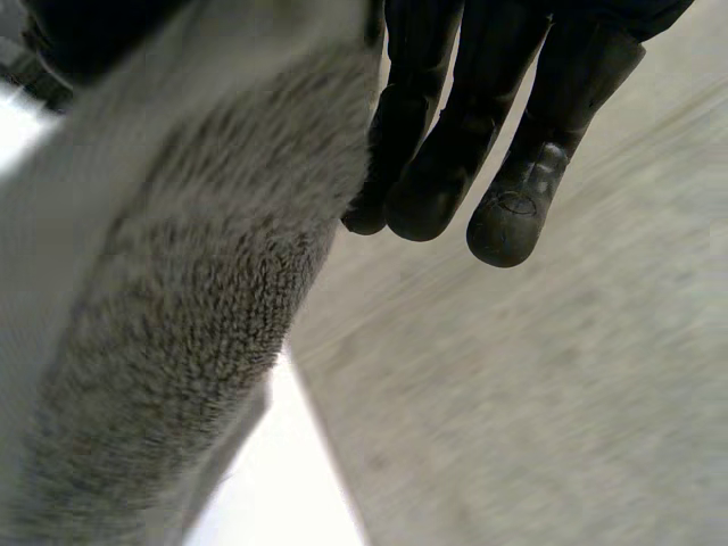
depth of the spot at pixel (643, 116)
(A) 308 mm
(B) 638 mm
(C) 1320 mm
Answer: B
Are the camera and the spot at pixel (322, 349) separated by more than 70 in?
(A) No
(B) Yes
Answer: A
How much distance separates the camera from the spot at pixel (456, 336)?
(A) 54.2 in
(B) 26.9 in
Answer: B
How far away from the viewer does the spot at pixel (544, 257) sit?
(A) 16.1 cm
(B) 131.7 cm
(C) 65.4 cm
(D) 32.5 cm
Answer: C
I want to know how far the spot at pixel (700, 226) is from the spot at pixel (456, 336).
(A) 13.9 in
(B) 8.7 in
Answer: A
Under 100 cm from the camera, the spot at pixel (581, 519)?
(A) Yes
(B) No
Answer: A
